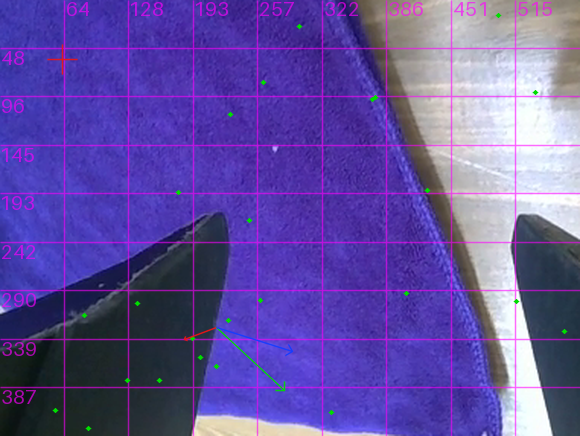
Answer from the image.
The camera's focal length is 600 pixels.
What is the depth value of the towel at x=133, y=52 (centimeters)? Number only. 23.5
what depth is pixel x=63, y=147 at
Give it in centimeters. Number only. 28.7
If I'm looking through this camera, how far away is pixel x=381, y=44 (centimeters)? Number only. 19.6
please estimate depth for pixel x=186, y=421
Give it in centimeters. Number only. 12.2
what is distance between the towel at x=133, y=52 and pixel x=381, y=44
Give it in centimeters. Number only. 10.0
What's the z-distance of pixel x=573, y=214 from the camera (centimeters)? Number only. 20.1
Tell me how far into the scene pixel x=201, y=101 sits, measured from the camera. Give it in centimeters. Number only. 23.5
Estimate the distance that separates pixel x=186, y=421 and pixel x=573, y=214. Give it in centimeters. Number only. 15.0
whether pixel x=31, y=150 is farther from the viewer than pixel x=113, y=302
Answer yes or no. Yes
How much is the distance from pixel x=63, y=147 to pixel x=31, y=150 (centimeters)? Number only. 2.3
